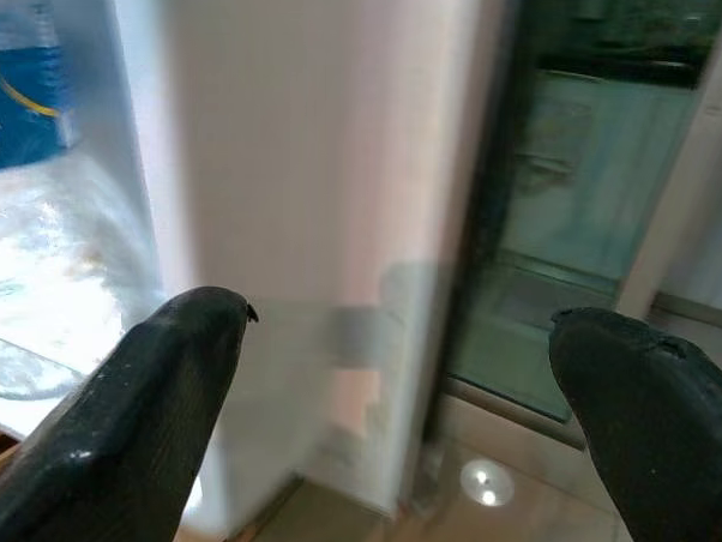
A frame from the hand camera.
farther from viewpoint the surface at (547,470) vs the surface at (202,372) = The surface at (547,470).
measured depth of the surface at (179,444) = 2.8 inches.
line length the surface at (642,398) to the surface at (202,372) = 2.7 inches.
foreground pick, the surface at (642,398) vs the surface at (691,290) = The surface at (642,398).
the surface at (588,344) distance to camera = 3.5 inches.
